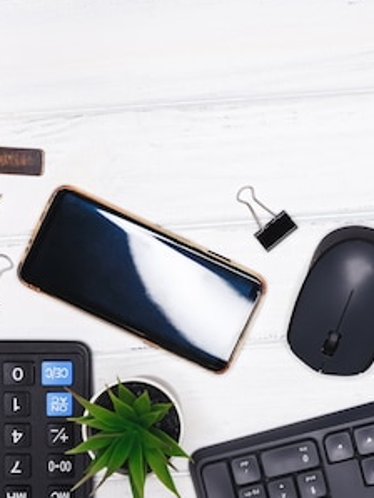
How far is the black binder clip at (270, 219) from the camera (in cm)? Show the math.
Opposite edges: (239, 188), (284, 240)
Physical size parallel to the image plane ≈ 6.5 cm
Size in the image = sqrt((284 - 239)^2 + (240 - 188)^2) = 69 px
Focal length ≈ 990 px
Distance = focal length * physical size / size in the image = 990 * 6.5 / 69 = 93.3 cm
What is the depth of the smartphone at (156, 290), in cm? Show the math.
Opposite edges: (35, 228), (249, 327)
Physical size parallel to the image plane ≈ 22.2 cm
Size in the image = sqrt((249 - 35)^2 + (327 - 228)^2) = 236 px
Distance = focal length * physical size / size in the image = 990 * 22.2 / 236 = 93.1 cm
